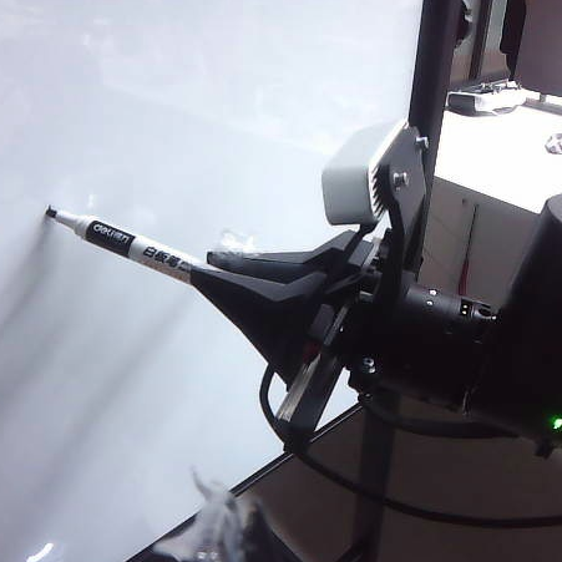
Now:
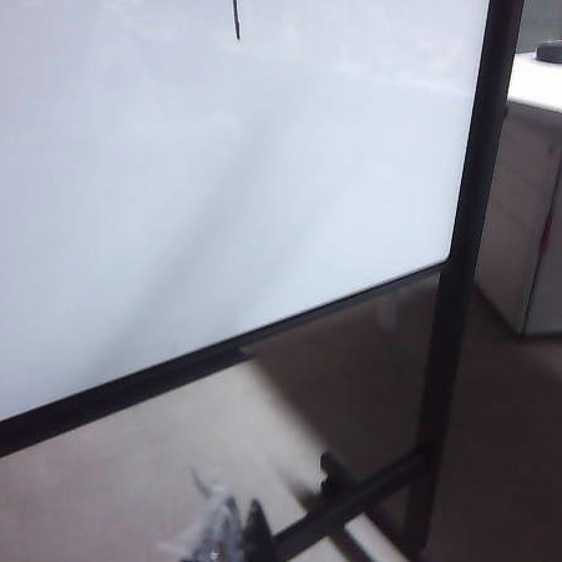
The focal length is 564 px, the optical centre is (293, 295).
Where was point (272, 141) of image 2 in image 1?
[185, 363]
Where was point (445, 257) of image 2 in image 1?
hidden
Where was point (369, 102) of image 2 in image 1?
hidden
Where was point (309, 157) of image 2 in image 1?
[226, 362]
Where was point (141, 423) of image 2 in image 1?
hidden
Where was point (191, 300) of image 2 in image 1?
[108, 528]
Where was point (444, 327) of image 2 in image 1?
[372, 448]
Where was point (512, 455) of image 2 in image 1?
[443, 504]
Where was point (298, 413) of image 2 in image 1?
hidden
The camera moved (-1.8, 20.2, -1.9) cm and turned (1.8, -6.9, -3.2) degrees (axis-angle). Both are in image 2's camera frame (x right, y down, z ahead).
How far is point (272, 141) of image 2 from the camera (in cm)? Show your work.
Same point in image 1: (185, 363)
Lens distortion: small
Without the rotation = (185, 363) rotated by (-1.8, 6.9, 3.2) degrees = (250, 376)
Parallax in y = 376 − 141 = 235 px
Pixels from centre = 376 − 295 = 81 px
Depth = (focal length × move down − pixels from centre × move ahead) / parallax = (564 × 20.2 − 81 × (-1.9)) / 235 = (11392.8 − (-153.9)) / 235 = 11546.7 / 235 = 49.1 cm
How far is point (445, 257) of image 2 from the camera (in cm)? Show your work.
Same point in image 1: hidden, so can't triangulate
Depth by eye ≈ 71.2 cm
